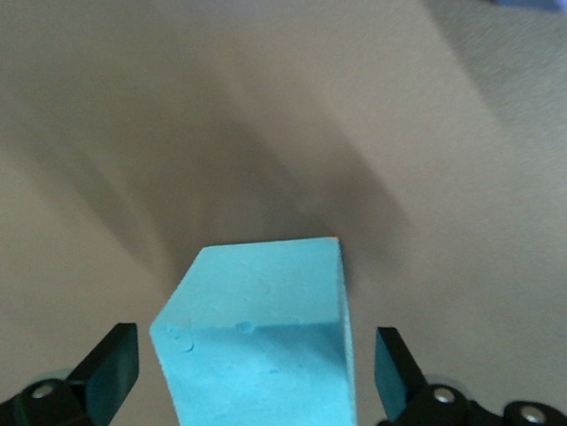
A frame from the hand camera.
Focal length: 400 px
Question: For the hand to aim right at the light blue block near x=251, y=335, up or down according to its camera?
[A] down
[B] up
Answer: [B]

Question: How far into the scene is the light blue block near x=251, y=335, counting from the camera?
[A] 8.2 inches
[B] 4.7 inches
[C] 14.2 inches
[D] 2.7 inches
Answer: [B]

